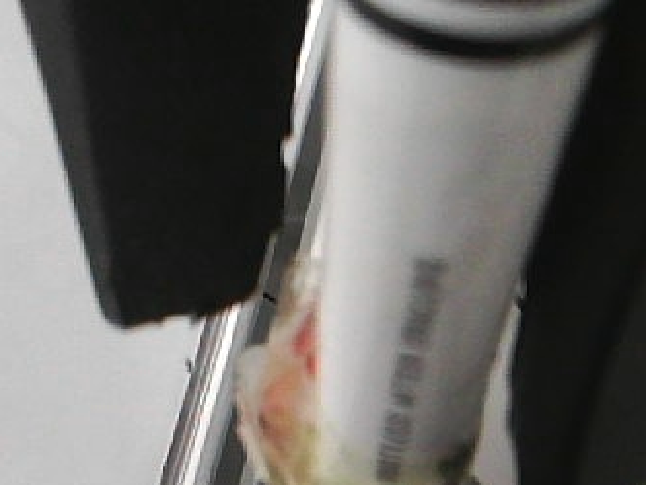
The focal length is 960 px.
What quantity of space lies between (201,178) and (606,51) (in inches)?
2.20

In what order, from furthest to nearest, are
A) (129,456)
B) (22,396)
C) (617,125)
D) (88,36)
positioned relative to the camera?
1. (129,456)
2. (22,396)
3. (88,36)
4. (617,125)

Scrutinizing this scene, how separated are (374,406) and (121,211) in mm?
42

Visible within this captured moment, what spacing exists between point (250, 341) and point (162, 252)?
21.8 cm

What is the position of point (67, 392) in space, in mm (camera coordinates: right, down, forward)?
(-71, 42, 271)

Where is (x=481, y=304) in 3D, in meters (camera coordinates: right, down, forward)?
(0.011, 0.004, 0.068)

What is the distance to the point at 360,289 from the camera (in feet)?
0.220

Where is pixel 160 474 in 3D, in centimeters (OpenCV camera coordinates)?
(-5.0, 7.1, 29.7)

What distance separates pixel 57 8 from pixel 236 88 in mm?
23

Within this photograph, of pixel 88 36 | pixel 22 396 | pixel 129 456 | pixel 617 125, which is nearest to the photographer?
pixel 617 125

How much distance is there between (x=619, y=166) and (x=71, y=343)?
22.9 cm

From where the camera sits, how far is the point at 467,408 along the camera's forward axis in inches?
3.05

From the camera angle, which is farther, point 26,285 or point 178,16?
point 26,285

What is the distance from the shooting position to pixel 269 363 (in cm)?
10.6

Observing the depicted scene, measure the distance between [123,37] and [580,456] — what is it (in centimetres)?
5.6

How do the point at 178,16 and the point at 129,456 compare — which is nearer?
the point at 178,16

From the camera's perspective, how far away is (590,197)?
0.068 metres

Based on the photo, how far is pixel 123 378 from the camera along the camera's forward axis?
0.287m

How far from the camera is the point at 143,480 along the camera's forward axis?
11.47 inches

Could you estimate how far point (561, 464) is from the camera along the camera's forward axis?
7.8 cm

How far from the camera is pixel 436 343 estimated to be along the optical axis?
0.230 feet

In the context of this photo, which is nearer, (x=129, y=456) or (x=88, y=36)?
(x=88, y=36)

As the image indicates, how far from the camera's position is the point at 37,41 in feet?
0.305
